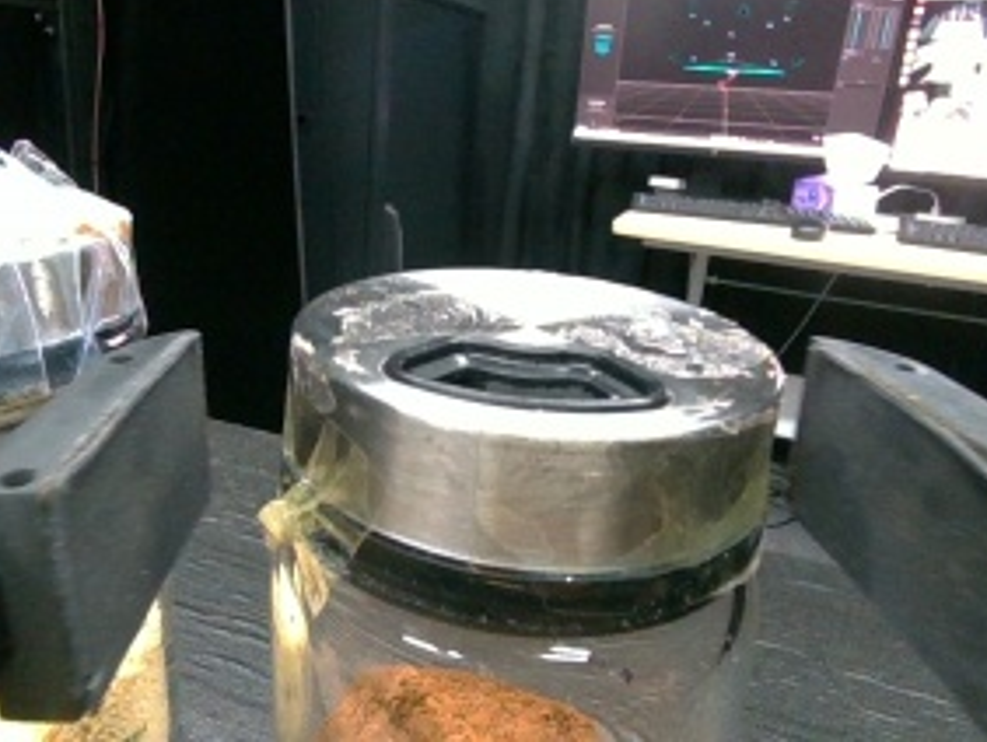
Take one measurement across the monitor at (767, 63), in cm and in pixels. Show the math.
Real size ≈ 58.8 cm
Endpoints: (581, 58), (892, 68)
Size in pixels = √((892 - 581)² + (68 - 58)²) = 311 px
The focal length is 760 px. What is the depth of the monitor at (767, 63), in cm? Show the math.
Depth = focal length · real size / size in pixels = 760 · 58.8 / 311 = 143.7 cm
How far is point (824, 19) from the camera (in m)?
1.444
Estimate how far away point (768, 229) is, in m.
1.355
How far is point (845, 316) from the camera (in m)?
1.602
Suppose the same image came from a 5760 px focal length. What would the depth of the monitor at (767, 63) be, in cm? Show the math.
Depth = focal length · real size / size in pixels = 5760 · 58.8 / 311 = 1089.0 cm
